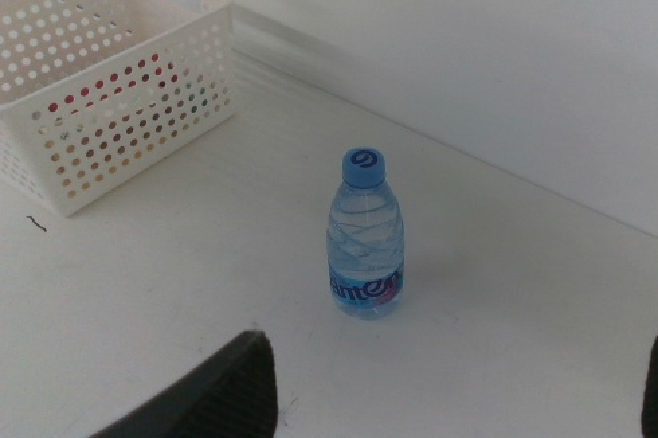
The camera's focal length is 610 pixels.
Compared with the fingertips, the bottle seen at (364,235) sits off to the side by 0.06 m to the left.
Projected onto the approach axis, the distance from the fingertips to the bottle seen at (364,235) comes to 0.34 m.
